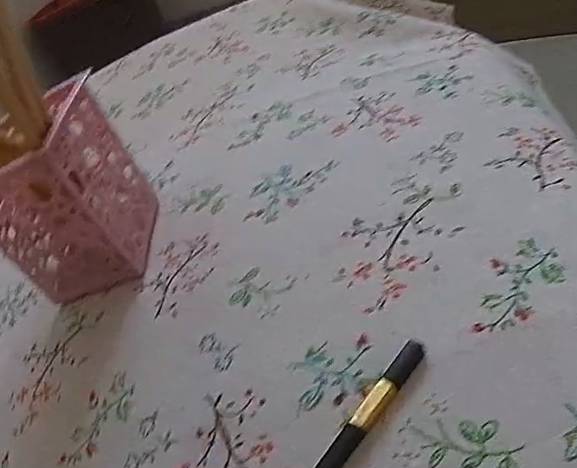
**Question:** distance from camera to pixel (415,148)? Reply in plain English.
**Answer:** Close to 300 mm.

**Question:** How much is the distance from pixel (57,375) to pixel (29,230)? Reply in plain English.
**Answer:** roughly 79 mm

**Question:** camera to pixel (125,197) distance pls
Reply in plain English.
**Answer:** It's roughly 312 mm from the lens.

**Question:** How far into the scene is pixel (29,230), counting from the camera? Reply in plain English.
**Answer:** Close to 277 mm.

**Question:** Between pixel (160,192) and pixel (470,426), what's closest to the camera? Reply in plain English.
**Answer:** Pixel (470,426) is closest.

**Question:** Report the point-to-point distance between pixel (329,113) and pixel (160,192). Reply in plain English.
**Answer:** Around 121 mm, point to point.

**Question:** nearer the camera? pixel (329,113) or pixel (57,375)
Reply in plain English.
**Answer:** Pixel (57,375) is closer.

